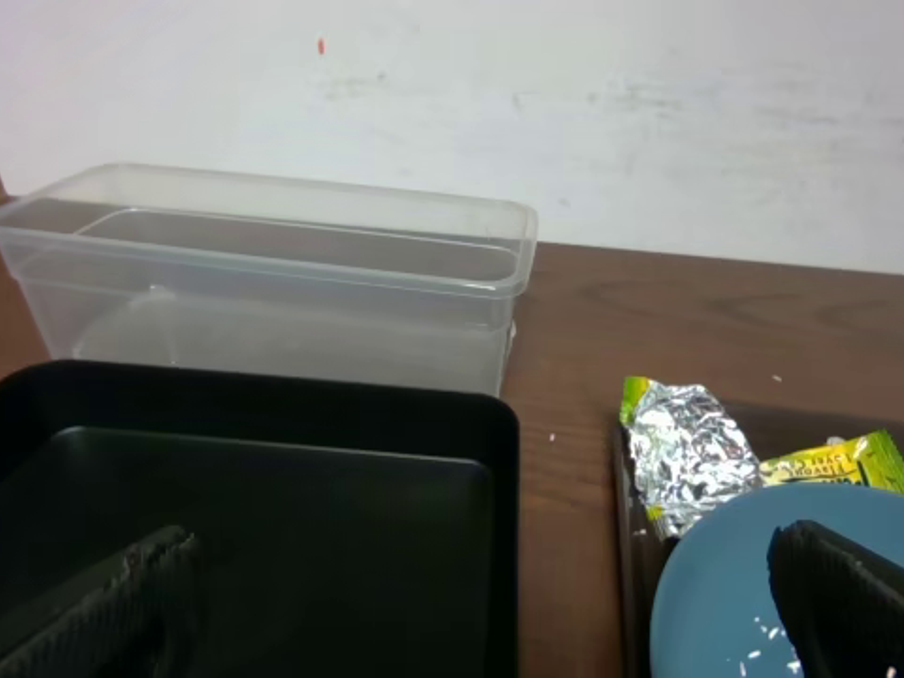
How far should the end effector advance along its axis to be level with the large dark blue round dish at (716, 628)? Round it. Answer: Around 0.11 m
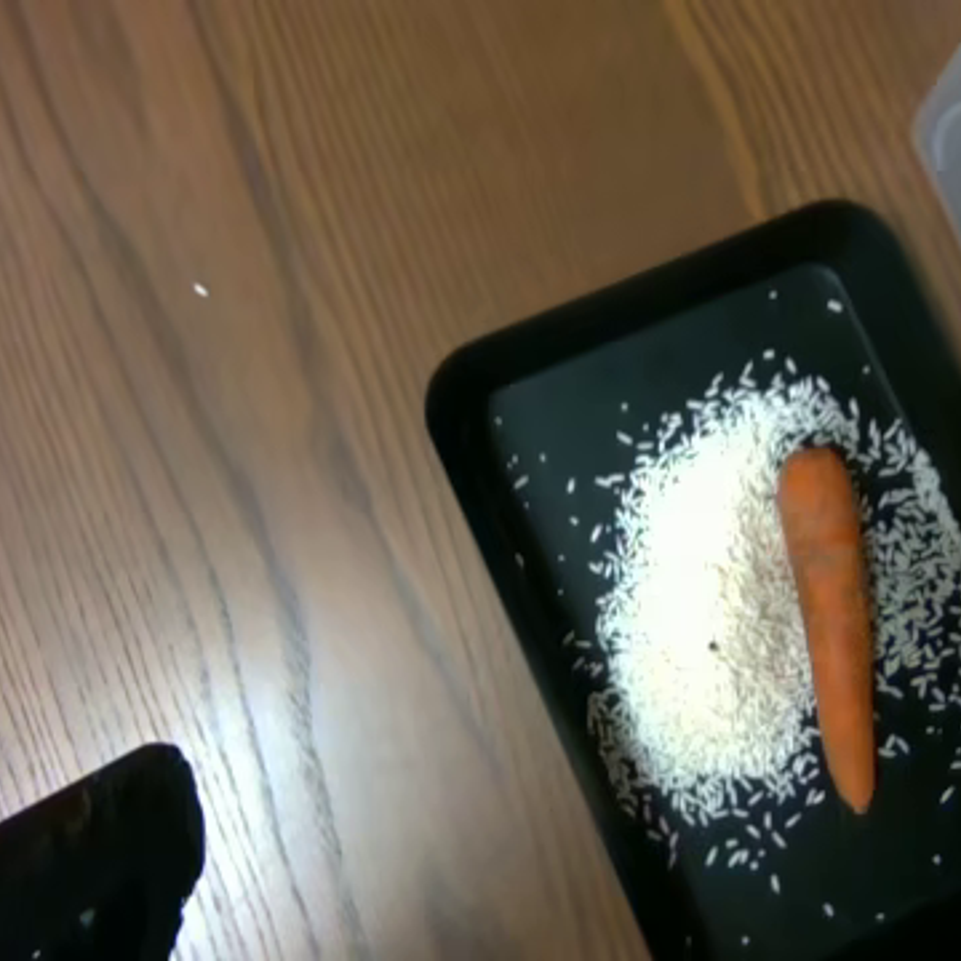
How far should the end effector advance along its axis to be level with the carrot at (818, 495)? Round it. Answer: Around 0.22 m
